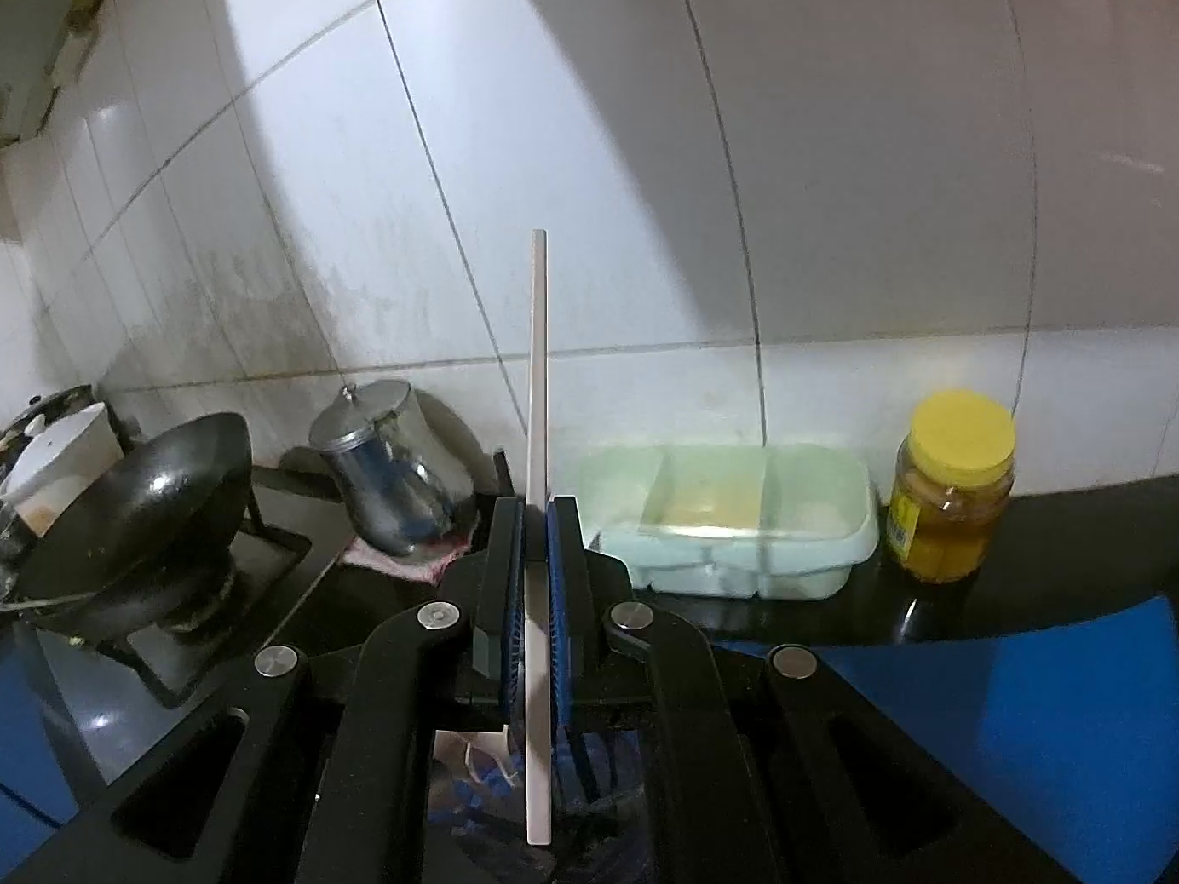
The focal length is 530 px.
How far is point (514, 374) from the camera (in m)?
0.419
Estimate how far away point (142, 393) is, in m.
0.848
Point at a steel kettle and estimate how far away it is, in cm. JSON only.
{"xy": [407, 491], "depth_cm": 40.2}
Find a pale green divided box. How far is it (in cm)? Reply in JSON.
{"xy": [724, 522], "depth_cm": 30.8}
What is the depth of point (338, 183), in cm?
38.7
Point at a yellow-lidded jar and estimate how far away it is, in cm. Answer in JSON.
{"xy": [956, 457], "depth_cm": 22.7}
